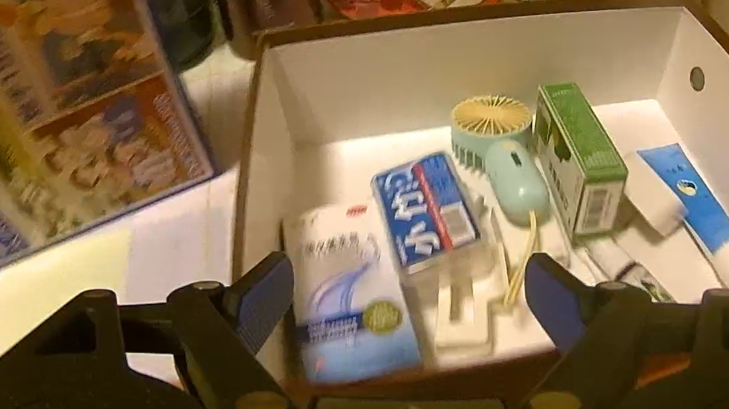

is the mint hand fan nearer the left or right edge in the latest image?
Right
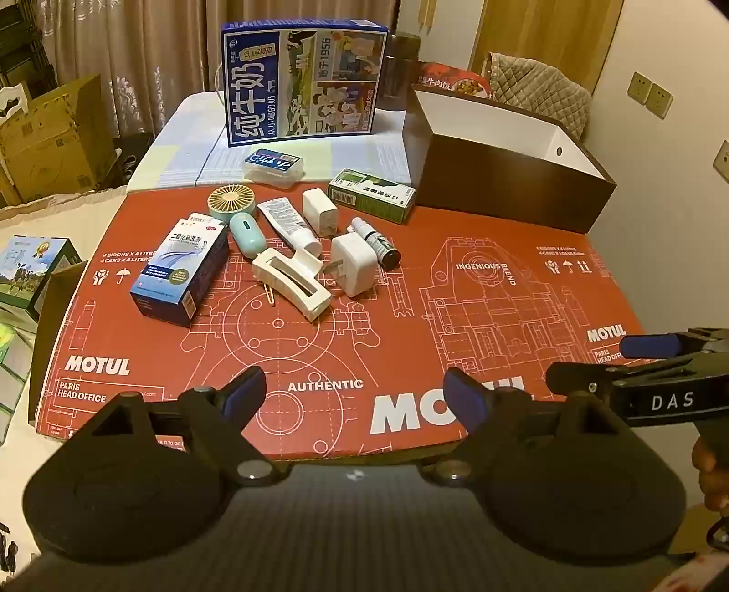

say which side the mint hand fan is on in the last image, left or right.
Left
